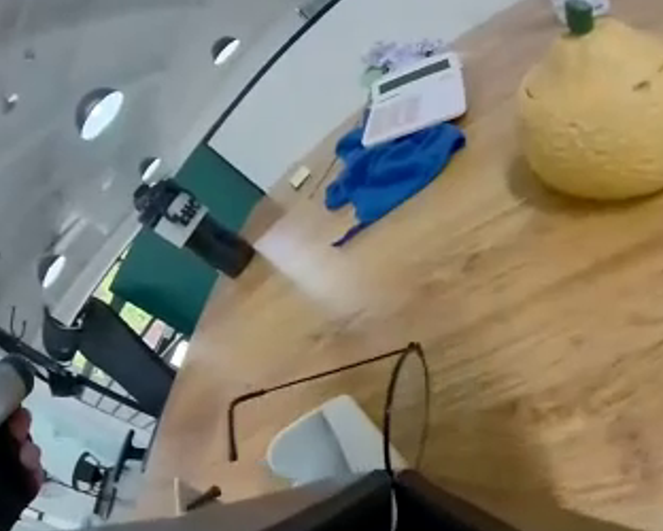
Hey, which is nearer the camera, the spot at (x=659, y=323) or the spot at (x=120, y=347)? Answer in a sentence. Of the spot at (x=659, y=323) and the spot at (x=120, y=347), the lower depth value goes to the spot at (x=659, y=323).
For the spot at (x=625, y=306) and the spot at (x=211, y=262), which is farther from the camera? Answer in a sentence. Comparing the spot at (x=211, y=262) and the spot at (x=625, y=306), the more distant object is the spot at (x=211, y=262).
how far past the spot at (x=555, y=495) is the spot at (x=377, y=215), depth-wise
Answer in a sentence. Subtracting the depth of the spot at (x=555, y=495) from that of the spot at (x=377, y=215) gives 22.0 centimeters.
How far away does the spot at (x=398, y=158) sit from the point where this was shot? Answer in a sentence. The camera is separated from the spot at (x=398, y=158) by 30.8 centimeters.
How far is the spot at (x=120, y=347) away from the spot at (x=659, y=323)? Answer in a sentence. As the crow flies, the spot at (x=120, y=347) to the spot at (x=659, y=323) is 139.9 centimeters.
